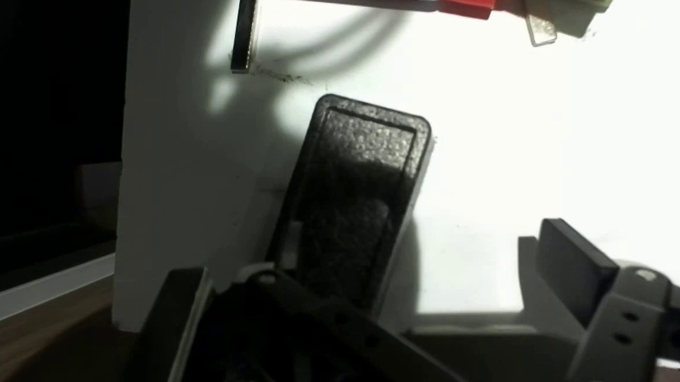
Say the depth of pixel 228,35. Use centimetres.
It's roughly 22.7 cm from the lens.
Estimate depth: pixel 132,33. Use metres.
Somewhere near 0.244 m.
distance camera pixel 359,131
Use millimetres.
It's 174 mm away.
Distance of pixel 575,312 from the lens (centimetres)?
That's 13.3 cm.
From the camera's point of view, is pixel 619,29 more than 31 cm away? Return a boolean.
False
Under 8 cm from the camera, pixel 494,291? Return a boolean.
False
